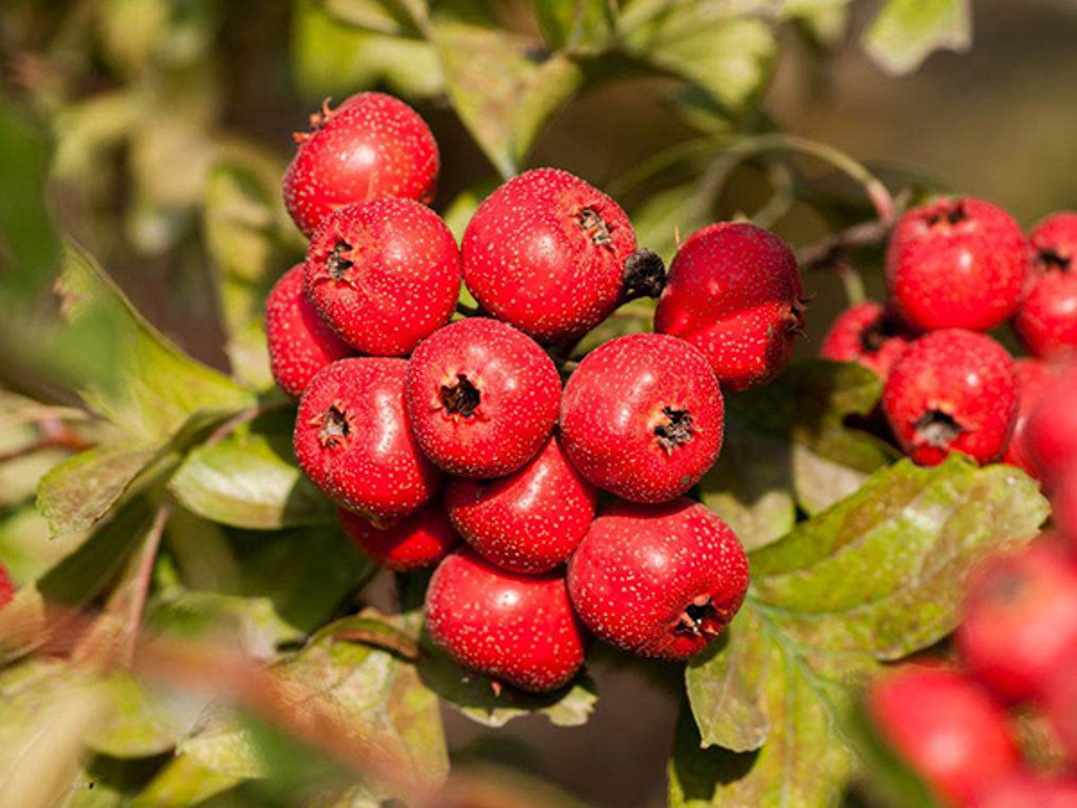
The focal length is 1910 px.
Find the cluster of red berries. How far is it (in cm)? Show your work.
Position in the image: (508, 406)
Edges: (315, 121), (708, 638)
Apparent span = sqrt((708 - 315)**2 + (638 - 121)**2) = 649 px
Real span ~ 6.7 cm
Depth = focal length * real span / apparent span = 1910 * 6.7 / 649 = 19.7 cm
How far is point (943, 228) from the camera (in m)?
0.224
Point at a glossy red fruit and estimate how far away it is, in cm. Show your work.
Position in the image: (659, 577)
Edges: (569, 580), (747, 575)
Apparent span = sqrt((747 - 569)**2 + (580 - 575)**2) = 178 px
Real span ~ 1.8 cm
Depth = focal length * real span / apparent span = 1910 * 1.8 / 178 = 19.3 cm
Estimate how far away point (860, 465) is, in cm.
22.3
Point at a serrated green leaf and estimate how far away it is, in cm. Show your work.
Position in the image: (140, 361)
Edges: (61, 273), (189, 415)
Apparent span = sqrt((189 - 61)**2 + (415 - 273)**2) = 191 px
Real span ~ 2.3 cm
Depth = focal length * real span / apparent span = 1910 * 2.3 / 191 = 23.0 cm
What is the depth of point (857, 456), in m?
0.222
